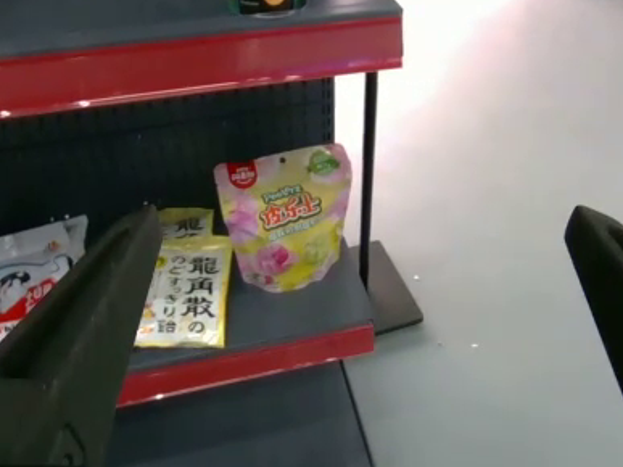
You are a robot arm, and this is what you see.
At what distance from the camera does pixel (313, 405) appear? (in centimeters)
108.5cm.
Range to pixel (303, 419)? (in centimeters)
106.4cm.
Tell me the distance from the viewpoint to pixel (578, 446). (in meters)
1.122m.
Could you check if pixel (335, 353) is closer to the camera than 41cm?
No.
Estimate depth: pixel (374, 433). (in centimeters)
113.6cm.
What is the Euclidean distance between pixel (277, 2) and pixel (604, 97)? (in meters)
2.119m.
